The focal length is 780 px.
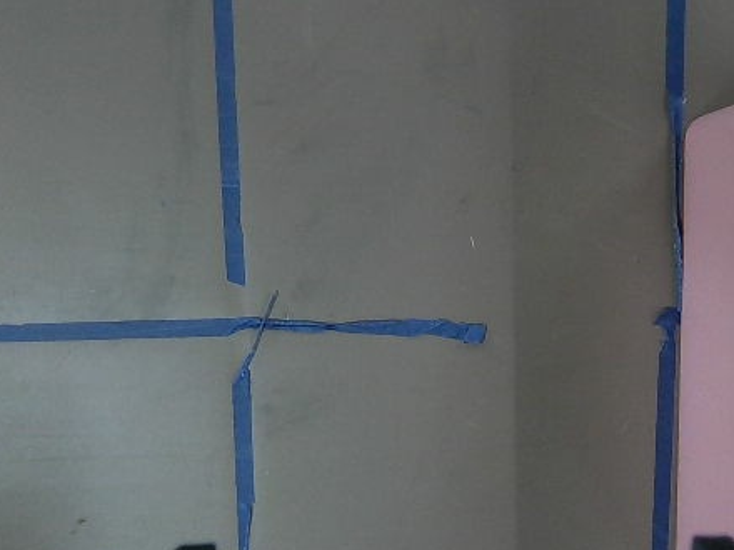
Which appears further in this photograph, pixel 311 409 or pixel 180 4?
pixel 311 409

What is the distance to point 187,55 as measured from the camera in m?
0.402

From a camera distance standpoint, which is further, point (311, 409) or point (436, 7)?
point (311, 409)

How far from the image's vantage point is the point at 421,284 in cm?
41.8

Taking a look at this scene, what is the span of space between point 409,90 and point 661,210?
0.150m

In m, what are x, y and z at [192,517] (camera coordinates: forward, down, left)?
(0.435, 0.136, 0.097)

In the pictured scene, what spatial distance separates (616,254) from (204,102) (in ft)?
0.765

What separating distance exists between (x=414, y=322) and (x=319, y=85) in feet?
0.444

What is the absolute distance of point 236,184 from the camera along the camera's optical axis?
1.347 feet

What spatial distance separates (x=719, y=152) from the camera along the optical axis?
0.359m

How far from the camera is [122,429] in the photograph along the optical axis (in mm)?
428

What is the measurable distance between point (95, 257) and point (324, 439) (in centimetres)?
15.7

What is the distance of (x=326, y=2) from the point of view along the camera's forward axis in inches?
15.67

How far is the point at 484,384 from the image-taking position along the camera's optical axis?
425 millimetres

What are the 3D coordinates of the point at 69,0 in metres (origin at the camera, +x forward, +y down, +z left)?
(0.398, -0.139, 0.151)

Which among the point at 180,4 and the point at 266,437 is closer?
the point at 180,4

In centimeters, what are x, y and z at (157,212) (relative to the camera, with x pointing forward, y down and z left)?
(41.2, -3.3, 11.0)

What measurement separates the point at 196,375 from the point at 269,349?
4.3cm

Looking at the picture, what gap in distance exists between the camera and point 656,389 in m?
0.426

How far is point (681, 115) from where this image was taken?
406 millimetres

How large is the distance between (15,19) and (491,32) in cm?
24.3
